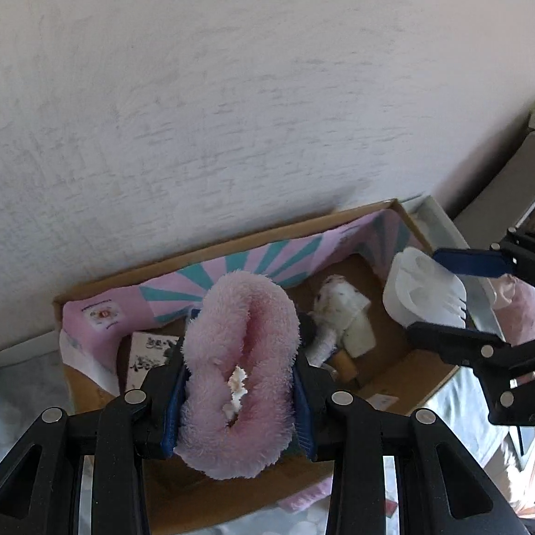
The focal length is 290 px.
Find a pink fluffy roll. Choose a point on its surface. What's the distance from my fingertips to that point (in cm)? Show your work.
Where the fingertips would meet: at (237, 352), depth ≈ 13.1 cm
Pink fluffy roll: at (245, 326), depth ≈ 10.8 cm
Forward = object depth - fingertip depth = 10.8 - 13.1 = -2.3 cm
Right of the fingertips ≈ 0.3 cm
Down from the fingertips ≈ -1.6 cm
Distance = √(forward² + right² + down²) = √((-2.3)² + 0.3² + (-1.6)²) = 2.8 cm
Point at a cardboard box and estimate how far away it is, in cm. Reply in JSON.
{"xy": [173, 487], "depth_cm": 19.7}
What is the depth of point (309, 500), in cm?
18.7
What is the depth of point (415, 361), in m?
0.244
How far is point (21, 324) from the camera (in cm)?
20.7
